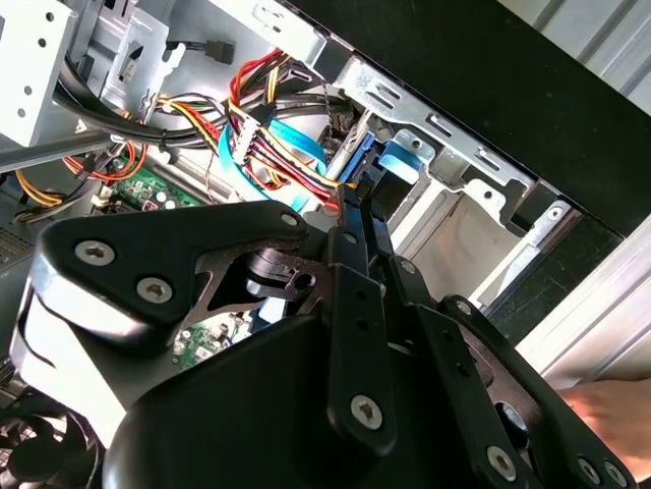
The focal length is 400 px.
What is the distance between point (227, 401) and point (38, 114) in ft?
0.535

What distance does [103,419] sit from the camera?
6.6 centimetres

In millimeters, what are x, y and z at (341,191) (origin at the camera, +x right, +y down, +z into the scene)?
(7, -21, 161)

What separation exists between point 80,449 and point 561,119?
1.370 ft

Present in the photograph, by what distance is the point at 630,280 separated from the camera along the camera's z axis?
338mm

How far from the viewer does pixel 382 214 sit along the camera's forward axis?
152mm

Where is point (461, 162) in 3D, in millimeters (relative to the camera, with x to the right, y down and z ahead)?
(57, -33, 167)

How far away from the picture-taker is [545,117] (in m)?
0.136

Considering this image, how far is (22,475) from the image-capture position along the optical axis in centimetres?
30.4

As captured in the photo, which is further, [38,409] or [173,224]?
[38,409]

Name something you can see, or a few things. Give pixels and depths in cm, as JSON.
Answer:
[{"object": "blue rail", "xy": [356, 158], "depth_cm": 17.2}]

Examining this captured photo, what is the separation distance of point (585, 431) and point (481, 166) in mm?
93

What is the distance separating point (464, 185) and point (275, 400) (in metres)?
0.127

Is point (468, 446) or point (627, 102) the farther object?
point (627, 102)

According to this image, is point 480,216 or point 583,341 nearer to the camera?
point 480,216

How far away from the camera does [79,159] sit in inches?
11.29

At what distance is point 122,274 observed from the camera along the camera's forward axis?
0.070 metres

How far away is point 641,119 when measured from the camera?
13.4cm
